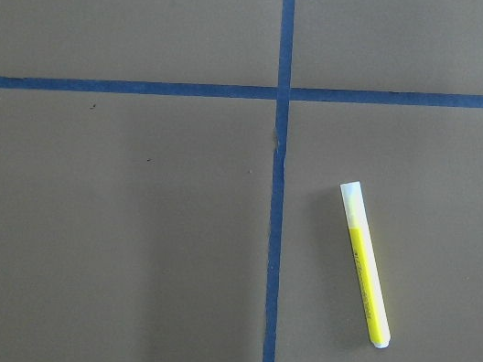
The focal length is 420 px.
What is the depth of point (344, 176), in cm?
34.5
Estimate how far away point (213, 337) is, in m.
0.353
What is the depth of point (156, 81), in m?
0.353
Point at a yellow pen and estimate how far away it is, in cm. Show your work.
Location: (379, 330)
Opposite edges: (349, 183), (382, 347)
Size in pixels = sqrt((382 - 349)**2 + (347 - 183)**2) = 167 px
Physical size ~ 13.5 cm
Distance = focal length * physical size / size in pixels = 420 * 13.5 / 167 = 34.0 cm
